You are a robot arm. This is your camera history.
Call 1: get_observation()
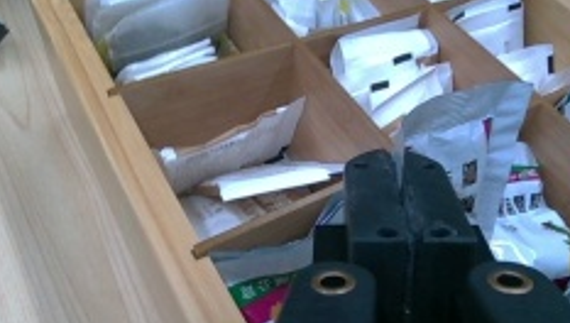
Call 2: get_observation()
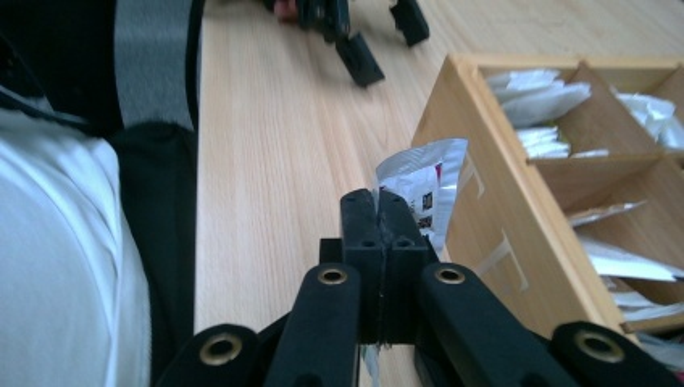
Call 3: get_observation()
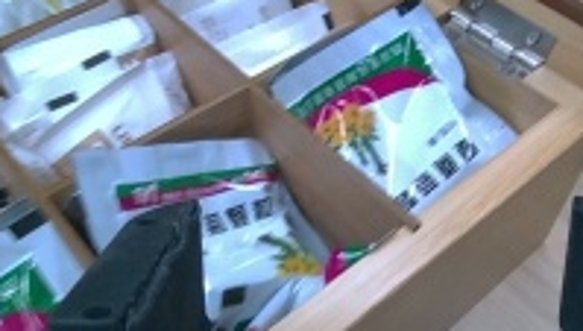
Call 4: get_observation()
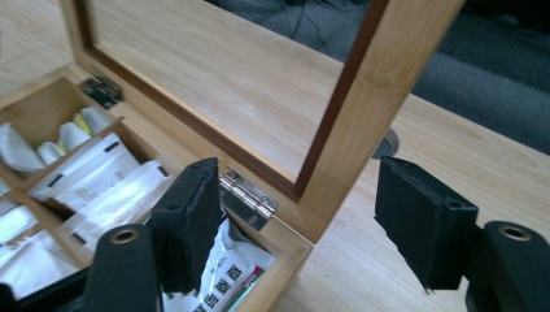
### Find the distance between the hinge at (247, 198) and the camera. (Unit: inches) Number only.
6.3

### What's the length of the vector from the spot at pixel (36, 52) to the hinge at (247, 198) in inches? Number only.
13.9

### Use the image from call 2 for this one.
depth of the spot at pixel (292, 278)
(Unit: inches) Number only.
7.3

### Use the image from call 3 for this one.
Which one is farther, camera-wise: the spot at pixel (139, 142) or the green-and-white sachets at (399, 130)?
green-and-white sachets at (399, 130)

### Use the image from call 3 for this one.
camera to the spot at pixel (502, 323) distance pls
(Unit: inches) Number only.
8.9

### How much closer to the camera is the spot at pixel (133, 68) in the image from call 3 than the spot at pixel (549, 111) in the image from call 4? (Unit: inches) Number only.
39.8

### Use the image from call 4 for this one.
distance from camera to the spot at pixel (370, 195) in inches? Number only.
9.7

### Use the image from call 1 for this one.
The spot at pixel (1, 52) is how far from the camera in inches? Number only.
12.0

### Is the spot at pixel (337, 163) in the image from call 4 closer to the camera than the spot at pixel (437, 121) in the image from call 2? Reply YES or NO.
YES.

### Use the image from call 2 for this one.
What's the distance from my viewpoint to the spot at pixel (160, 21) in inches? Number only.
50.4

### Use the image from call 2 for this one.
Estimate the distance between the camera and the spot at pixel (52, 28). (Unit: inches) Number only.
12.1

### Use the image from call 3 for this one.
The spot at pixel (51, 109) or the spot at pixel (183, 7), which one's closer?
spot at pixel (51, 109)

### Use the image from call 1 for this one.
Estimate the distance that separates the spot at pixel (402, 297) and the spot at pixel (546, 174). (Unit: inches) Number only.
5.9

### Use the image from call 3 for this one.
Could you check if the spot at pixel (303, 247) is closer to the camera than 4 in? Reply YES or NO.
NO.

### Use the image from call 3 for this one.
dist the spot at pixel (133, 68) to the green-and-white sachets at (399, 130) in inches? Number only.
3.7

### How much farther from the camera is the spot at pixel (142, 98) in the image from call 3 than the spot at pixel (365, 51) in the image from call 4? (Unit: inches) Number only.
5.1

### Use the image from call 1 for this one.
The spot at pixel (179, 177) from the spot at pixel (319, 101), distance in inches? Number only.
2.3

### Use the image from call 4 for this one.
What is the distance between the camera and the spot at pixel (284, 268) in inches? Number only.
5.5

